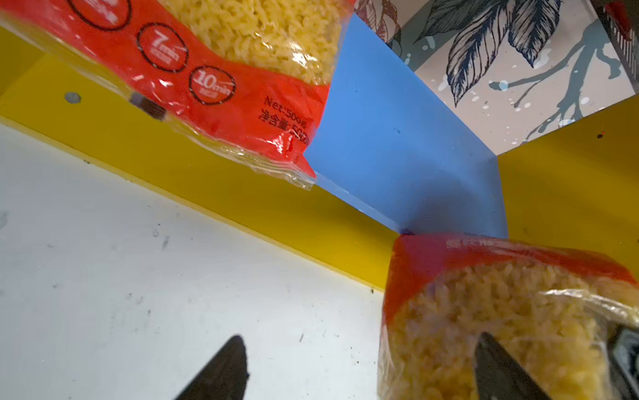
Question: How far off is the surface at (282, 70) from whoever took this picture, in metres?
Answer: about 0.184 metres

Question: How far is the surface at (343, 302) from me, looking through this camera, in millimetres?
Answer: about 382 millimetres

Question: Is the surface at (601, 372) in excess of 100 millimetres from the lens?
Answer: yes

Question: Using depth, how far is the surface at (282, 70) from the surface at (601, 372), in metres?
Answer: about 0.218 metres

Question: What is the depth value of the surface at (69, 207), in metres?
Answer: about 0.263 metres

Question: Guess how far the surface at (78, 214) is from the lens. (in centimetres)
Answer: about 26.5 centimetres

